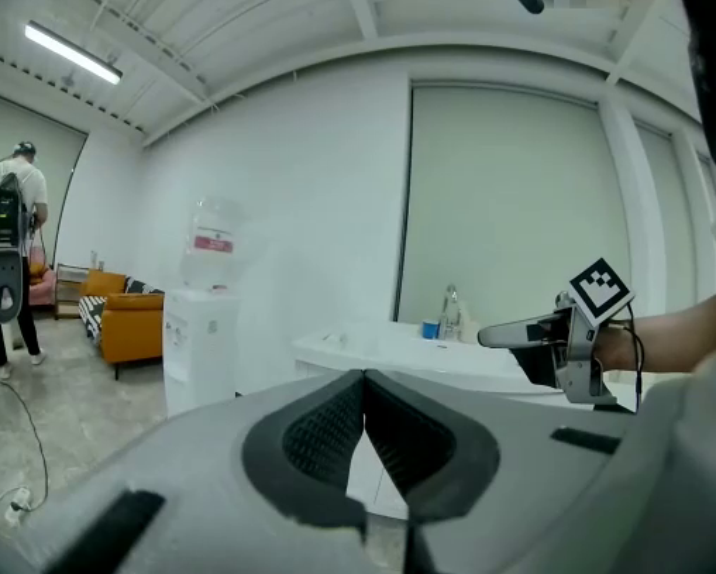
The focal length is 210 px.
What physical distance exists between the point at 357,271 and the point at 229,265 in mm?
683

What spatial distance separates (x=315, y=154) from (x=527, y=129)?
5.080 ft

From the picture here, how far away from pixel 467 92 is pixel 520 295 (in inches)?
61.12

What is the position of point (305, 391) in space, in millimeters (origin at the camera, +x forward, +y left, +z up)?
(89, 23, -46)

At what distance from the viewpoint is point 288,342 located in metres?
1.249

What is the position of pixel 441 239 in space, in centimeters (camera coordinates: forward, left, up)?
(117.1, -49.1, 27.6)

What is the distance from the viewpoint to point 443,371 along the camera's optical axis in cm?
54.7

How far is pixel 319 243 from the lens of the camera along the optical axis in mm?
1227

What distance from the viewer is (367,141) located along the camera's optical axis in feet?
3.890

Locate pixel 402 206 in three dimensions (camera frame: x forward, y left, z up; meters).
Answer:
(1.135, -0.252, 0.454)

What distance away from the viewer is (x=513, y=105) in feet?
3.414

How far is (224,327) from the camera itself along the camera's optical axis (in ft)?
3.189

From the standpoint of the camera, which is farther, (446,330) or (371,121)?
(371,121)

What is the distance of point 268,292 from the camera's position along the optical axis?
130.6 centimetres

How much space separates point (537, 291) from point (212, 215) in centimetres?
181.2

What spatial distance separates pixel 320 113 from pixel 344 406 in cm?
185.1

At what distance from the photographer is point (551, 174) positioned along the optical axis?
0.986 meters

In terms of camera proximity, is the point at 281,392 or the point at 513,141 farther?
the point at 513,141

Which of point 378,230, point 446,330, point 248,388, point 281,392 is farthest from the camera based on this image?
point 248,388

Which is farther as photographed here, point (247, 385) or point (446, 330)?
point (247, 385)

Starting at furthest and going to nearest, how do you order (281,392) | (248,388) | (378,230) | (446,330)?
(248,388) → (378,230) → (446,330) → (281,392)

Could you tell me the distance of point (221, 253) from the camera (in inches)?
37.47

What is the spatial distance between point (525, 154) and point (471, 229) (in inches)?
27.70
